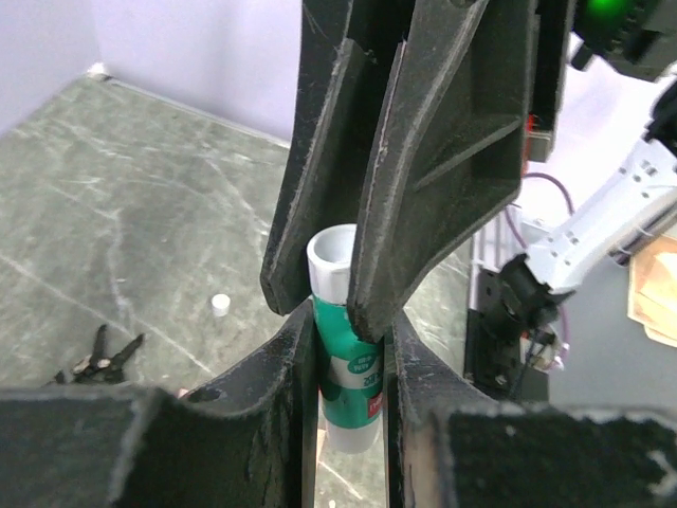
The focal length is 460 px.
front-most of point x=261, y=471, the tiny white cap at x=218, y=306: Point x=261, y=471.
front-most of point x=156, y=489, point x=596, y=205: Point x=156, y=489.
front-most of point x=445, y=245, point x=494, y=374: Point x=445, y=245.
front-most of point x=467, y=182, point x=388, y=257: Point x=388, y=257.
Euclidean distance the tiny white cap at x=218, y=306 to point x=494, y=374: 37.0 centimetres.
